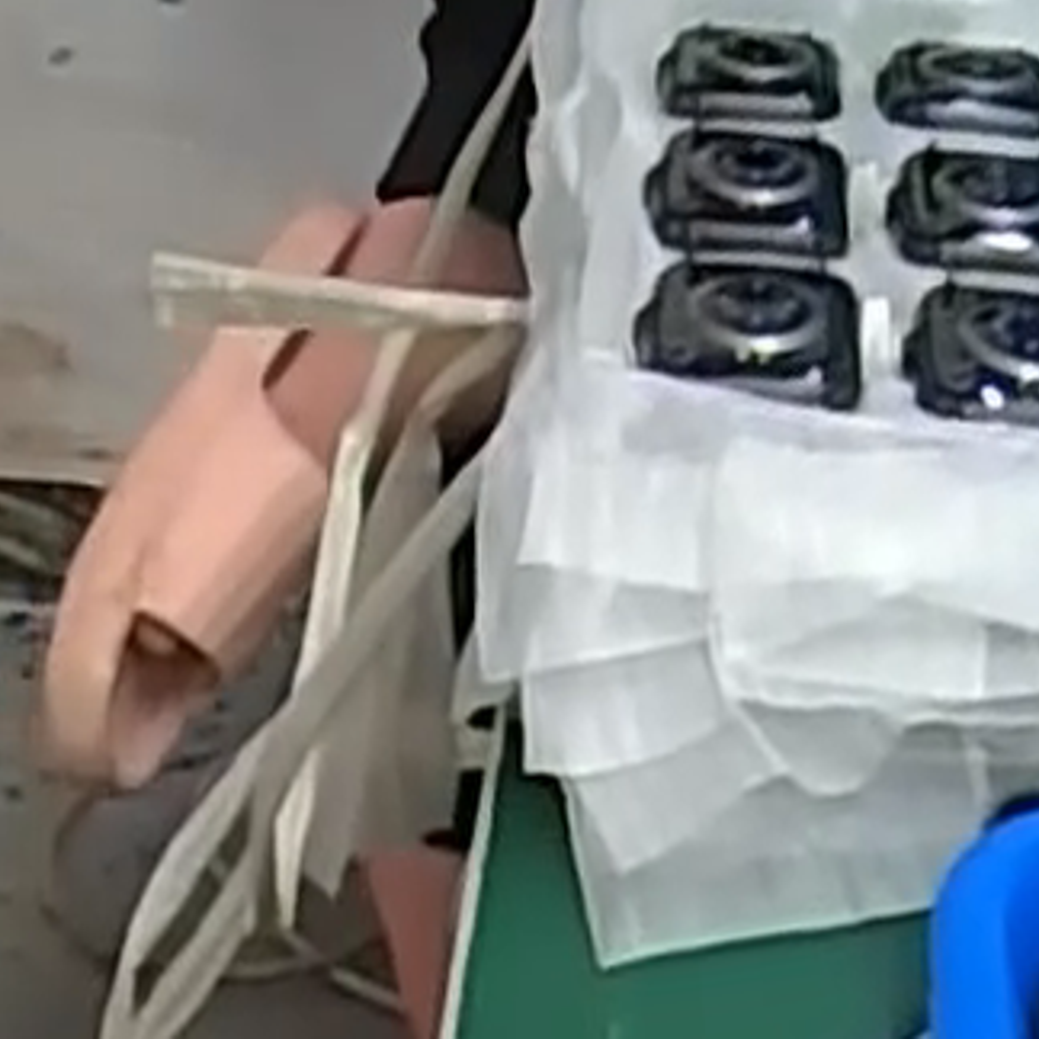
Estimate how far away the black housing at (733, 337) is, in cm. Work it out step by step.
Opposite edges: (634, 323), (859, 361)
Physical span ≈ 4.0 cm
Apparent span = √((859 − 634)² + (361 − 323)²) = 228 px
Focal length ≈ 2420 px
Distance from the camera = focal length × physical span / apparent span = 2420 × 4.0 / 228 = 42.5 cm
